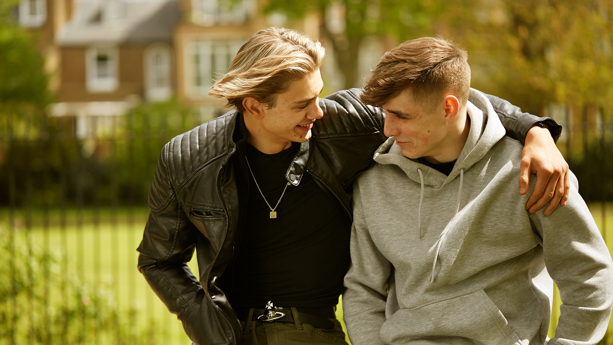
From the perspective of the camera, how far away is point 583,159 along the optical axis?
25.3ft

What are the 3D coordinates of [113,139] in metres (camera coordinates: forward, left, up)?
(6.20, 2.36, 0.40)

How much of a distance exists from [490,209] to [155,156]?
481 inches

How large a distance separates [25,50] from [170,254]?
21.3 metres

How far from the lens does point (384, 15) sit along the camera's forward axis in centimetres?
1688

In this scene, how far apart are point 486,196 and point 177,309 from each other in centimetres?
152

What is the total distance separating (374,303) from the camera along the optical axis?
2.35m

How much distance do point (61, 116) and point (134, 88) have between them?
76.8 ft

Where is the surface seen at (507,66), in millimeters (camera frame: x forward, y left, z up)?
(11227, -4437, 2337)

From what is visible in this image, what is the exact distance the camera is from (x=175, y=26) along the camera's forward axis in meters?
28.8

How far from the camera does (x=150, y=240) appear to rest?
250 centimetres

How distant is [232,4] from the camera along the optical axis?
61.5 feet

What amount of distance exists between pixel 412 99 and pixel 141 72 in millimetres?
30805

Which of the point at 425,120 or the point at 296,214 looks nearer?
the point at 425,120

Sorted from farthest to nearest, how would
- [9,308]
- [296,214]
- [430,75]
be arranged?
[9,308] > [296,214] > [430,75]

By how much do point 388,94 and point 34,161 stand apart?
1479 centimetres

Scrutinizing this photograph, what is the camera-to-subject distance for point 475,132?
7.04ft

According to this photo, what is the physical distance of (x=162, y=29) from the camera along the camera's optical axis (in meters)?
31.2

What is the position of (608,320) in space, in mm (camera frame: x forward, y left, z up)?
(2041, -1213, -595)

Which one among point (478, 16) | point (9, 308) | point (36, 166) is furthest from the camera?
point (36, 166)

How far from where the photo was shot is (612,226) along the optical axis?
29.8 feet

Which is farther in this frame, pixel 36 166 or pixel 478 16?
pixel 36 166

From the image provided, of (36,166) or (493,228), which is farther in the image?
(36,166)
